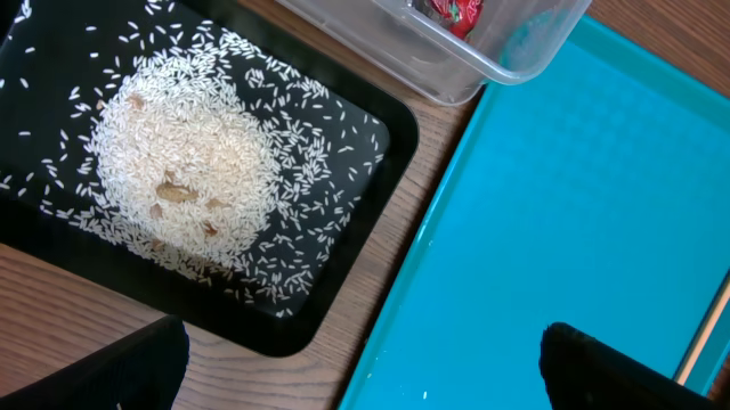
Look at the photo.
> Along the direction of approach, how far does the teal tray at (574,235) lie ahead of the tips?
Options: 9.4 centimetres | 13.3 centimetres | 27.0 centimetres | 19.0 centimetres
19.0 centimetres
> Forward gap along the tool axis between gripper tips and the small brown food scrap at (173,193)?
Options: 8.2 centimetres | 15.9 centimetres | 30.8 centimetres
15.9 centimetres
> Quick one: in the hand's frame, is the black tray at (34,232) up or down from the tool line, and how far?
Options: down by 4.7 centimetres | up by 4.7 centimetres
down by 4.7 centimetres
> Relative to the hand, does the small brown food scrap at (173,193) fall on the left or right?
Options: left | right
left
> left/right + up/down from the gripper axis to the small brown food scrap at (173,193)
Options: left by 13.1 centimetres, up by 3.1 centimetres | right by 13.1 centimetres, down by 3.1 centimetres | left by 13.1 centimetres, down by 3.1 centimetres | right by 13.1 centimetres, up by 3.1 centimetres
left by 13.1 centimetres, down by 3.1 centimetres
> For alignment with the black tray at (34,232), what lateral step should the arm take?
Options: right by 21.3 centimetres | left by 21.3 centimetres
left by 21.3 centimetres
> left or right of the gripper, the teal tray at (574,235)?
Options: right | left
right
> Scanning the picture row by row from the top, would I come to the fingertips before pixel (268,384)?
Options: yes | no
yes
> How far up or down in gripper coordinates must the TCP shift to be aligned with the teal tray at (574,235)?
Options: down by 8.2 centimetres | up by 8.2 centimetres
down by 8.2 centimetres
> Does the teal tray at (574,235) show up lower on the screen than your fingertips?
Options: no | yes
no
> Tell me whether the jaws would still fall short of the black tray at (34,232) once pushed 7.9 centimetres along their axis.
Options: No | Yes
Yes
